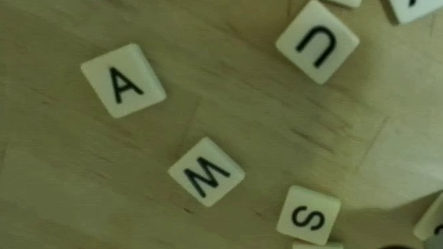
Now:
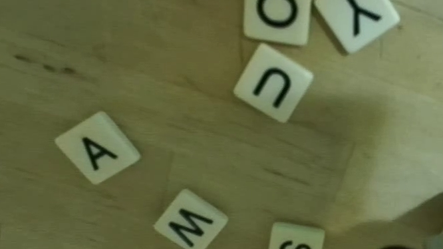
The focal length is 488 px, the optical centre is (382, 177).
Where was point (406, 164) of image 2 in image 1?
[434, 145]
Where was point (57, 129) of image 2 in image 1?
[85, 54]
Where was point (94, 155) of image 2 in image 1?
[119, 87]
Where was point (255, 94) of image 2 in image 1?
[297, 50]
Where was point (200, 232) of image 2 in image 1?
[215, 184]
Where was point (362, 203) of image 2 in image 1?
[383, 179]
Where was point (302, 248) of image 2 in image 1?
[316, 216]
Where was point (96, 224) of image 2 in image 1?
[107, 160]
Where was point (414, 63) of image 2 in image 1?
out of view
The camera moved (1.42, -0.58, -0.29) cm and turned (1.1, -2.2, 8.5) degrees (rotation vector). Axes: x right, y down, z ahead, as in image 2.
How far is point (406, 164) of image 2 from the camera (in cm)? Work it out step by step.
Match in image 1: (434, 145)
Lens distortion: small
With the camera's turn undone = (434, 145) rotated by (-1.1, 2.2, -8.5) degrees = (448, 145)
Shift in x = 448 − 406 = 42 px
Pixels from centre = 448 − 382 = 66 px
Depth = (focal length × move right − pixels from centre × move ahead) ÷ shift = (488 × 1.42 − 66 × (-0.29)) ÷ 42 = (692.96 − (-19.14)) ÷ 42 = 712.1 ÷ 42 = 17.0 cm
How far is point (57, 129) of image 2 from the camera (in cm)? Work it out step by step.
Match in image 1: (85, 54)
Lens distortion: small
With the camera's turn undone = (85, 54) rotated by (-1.1, 2.2, -8.5) degrees = (97, 109)
Shift in x = 97 − 57 = 40 px
Pixels from centre = 97 − 382 = -285 px
Depth = (focal length × move right − pixels from centre × move ahead) ÷ shift = (488 × 1.42 − (-285) × (-0.29)) ÷ 40 = (692.96 − 82.65) ÷ 40 = 610.31 ÷ 40 = 15.3 cm
